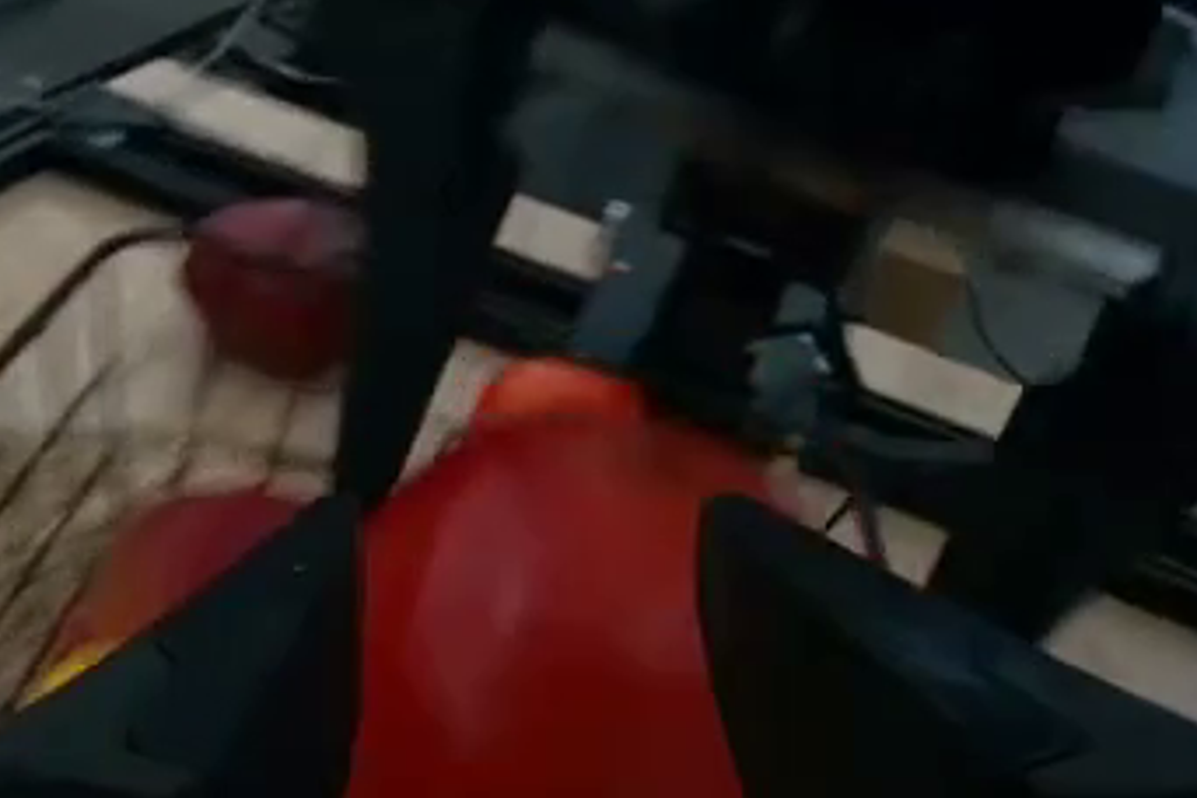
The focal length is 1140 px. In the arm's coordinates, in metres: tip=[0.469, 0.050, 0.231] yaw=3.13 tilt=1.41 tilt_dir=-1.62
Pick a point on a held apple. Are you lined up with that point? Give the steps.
Held apple: pixel (540, 659)
Going straight down, the gripper lands: below the image
Gap right in the image ≈ 0.010 m
Gap up in the image ≈ 0.016 m
Image right, in the arm's axes = (cos(yaw), sin(yaw)) = (cos(3.13), sin(3.13)) = (-1.000, 0.012)
Image up, in the arm's axes = (-sin(yaw), cos(yaw)) = (-0.012, -1.000)
Move = gap right × image right + gap up × image up = 0.010 × (-1.000, 0.012) + 0.016 × (-0.012, -1.000) = (-0.010, -0.016) m
Target = tip + move = (0.469, 0.050) + (-0.010, -0.016) = (0.459, 0.034) m
Length of the move = √((-0.010)² + (-0.016)²) = 0.019 m
Lined up (within 0.02 m)? 0.019 < 0.02, so yes
